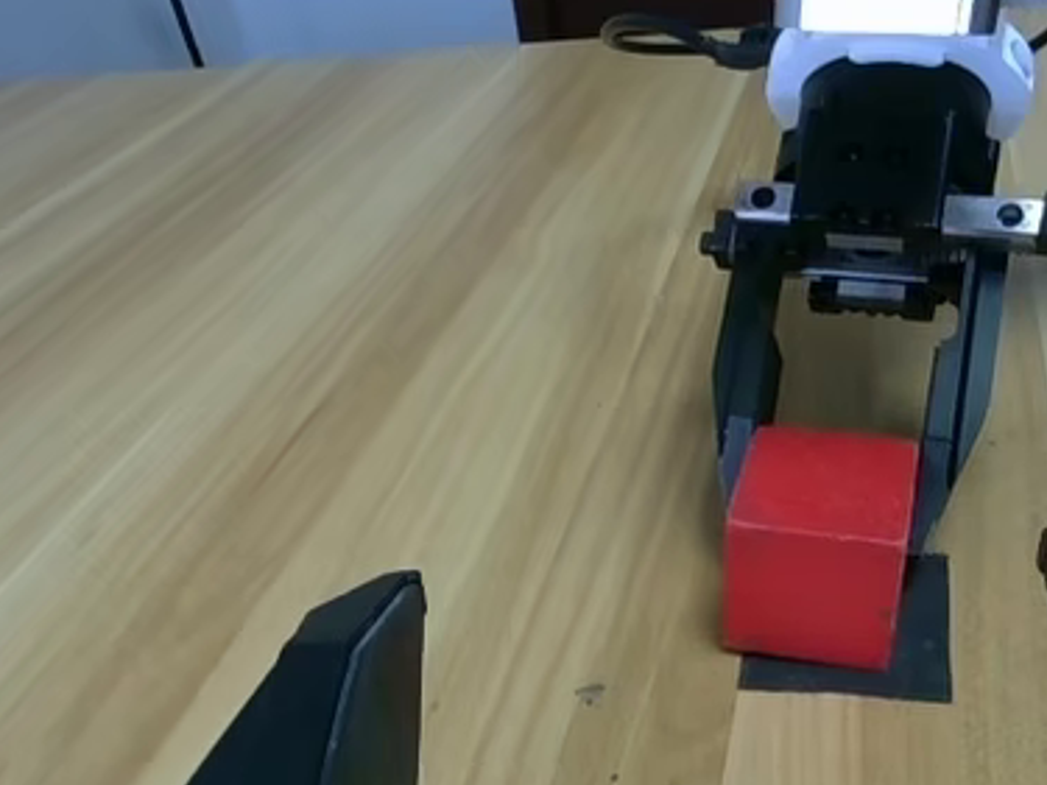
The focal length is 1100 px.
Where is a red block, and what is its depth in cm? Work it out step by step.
Position in the image: (819, 509)
Edges: (800, 658), (830, 433)
Size in the image = √((830 - 800)² + (658 - 433)²) = 227 px
True size ≈ 5.5 cm
Distance from the camera = focal length · true size / size in the image = 1100 · 5.5 / 227 = 26.7 cm
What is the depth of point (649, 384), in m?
0.378
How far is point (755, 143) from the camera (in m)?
0.546
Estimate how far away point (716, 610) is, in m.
0.286
